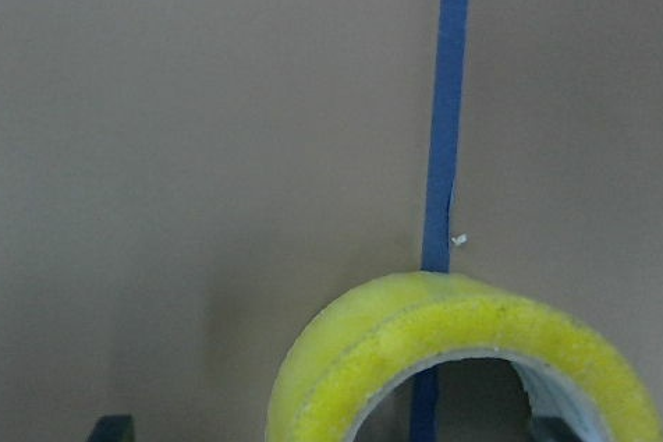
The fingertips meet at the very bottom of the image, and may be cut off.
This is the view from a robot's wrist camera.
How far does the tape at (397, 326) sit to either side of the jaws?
2.1 cm to the right

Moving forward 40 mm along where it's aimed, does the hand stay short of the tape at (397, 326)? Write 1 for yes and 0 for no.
0

